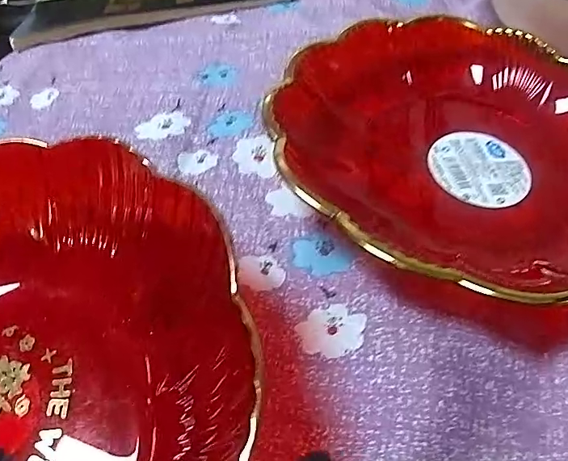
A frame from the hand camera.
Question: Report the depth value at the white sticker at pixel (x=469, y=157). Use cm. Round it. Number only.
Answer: 19

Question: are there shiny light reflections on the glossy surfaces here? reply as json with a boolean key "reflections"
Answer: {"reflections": true}

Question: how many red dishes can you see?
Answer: there are two red dishes.

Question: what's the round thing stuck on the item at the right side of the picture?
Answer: a white label sticker

